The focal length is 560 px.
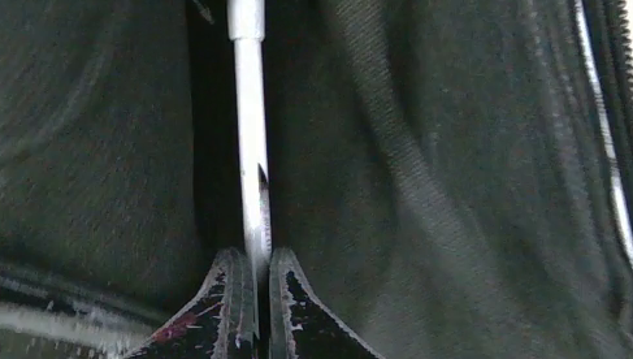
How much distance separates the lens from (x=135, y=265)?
11.8 cm

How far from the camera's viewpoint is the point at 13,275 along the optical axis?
0.095m

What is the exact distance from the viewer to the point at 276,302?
10.5cm

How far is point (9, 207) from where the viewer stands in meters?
0.093

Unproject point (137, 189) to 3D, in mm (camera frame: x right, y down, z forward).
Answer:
(-39, 2, 119)

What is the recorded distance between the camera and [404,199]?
0.200m

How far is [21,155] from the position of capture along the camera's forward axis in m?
0.093

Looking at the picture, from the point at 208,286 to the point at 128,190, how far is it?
2.7cm

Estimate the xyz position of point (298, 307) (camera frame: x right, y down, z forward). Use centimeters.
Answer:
(-0.3, 2.3, 9.9)

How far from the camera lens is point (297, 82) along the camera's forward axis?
191 mm

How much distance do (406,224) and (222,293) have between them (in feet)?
0.356

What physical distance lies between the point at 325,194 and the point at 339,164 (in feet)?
0.038

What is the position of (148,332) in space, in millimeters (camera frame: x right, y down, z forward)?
(-36, 32, 117)

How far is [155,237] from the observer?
0.405 ft

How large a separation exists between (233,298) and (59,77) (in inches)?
2.03

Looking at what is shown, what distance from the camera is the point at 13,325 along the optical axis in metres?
0.094
